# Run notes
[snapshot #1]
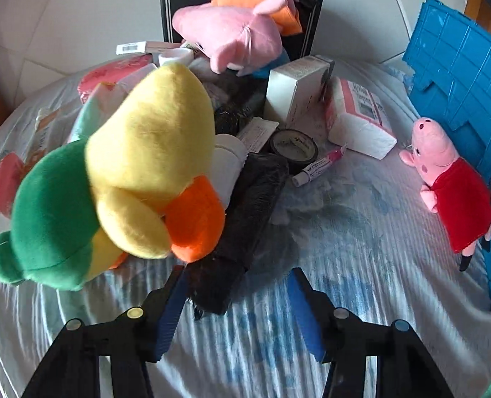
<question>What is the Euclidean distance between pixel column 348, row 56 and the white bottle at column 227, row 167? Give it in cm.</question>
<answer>approx 62.0cm</answer>
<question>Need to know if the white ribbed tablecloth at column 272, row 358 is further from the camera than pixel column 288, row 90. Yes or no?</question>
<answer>no</answer>
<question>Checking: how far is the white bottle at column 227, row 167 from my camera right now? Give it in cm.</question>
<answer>About 15.4cm from the camera.</answer>
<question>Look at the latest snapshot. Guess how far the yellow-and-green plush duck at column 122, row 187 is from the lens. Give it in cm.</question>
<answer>Estimated at 9.0cm.</answer>
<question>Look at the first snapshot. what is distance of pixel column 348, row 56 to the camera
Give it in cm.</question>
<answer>About 49.6cm from the camera.</answer>
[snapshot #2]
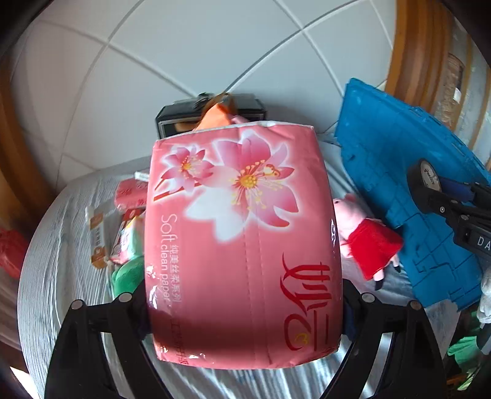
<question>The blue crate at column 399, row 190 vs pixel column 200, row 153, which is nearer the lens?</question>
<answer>That would be pixel column 200, row 153.</answer>
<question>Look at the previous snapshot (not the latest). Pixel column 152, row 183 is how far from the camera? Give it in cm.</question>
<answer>I'd say 9.2cm.</answer>
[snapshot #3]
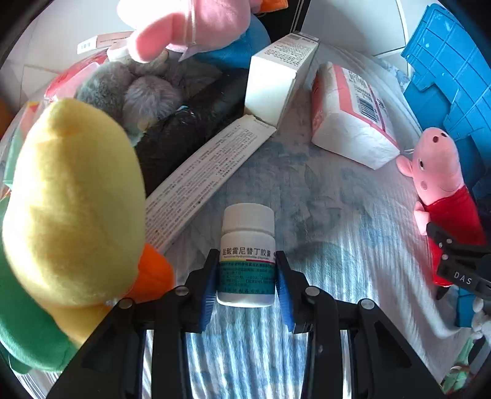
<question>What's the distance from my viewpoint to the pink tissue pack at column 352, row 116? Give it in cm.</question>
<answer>It's 12.8cm away.</answer>
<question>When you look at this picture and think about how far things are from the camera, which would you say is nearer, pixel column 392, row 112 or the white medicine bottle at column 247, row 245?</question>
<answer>The closer one is the white medicine bottle at column 247, row 245.</answer>
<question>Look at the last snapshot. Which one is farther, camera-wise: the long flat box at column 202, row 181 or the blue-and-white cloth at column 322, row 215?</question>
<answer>Probably the blue-and-white cloth.</answer>
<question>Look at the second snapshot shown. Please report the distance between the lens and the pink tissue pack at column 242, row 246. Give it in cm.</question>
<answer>About 7.6cm from the camera.</answer>
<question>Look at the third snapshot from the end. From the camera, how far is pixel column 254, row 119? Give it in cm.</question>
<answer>24.8cm.</answer>
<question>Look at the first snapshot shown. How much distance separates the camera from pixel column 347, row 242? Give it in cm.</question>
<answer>Maybe 19.0cm.</answer>
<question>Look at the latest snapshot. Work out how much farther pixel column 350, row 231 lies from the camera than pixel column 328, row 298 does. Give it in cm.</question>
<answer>About 8.1cm.</answer>
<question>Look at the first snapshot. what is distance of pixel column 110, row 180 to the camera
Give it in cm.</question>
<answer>The camera is 9.0cm from pixel column 110, row 180.</answer>
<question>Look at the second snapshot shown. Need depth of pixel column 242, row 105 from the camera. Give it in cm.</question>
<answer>42.8cm.</answer>
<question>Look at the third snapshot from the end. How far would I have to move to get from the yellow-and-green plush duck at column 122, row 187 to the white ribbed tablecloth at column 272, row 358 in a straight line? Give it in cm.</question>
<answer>Just about 15.4cm.</answer>
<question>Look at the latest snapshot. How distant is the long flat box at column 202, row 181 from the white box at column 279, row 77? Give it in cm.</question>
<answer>It's about 9.8cm.</answer>
